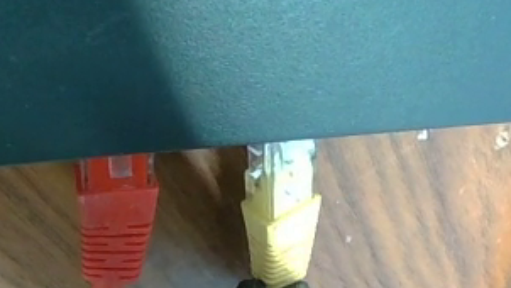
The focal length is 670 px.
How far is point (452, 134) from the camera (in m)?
0.15
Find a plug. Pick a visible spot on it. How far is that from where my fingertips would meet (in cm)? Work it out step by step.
Where the fingertips would meet: at (274, 284), depth: about 14.9 cm
Plug: at (278, 219), depth: about 12.7 cm
Forward = object depth - fingertip depth = 12.7 - 14.9 = -2.2 cm
Right of the fingertips: about 0.1 cm
Down from the fingertips: about -1.5 cm
Total distance = sqrt(forward^2 + right^2 + down^2) = sqrt((-2.2)^2 + 0.1^2 + (-1.5)^2) = 2.7 cm
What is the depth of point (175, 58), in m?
0.09
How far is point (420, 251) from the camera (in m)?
0.17
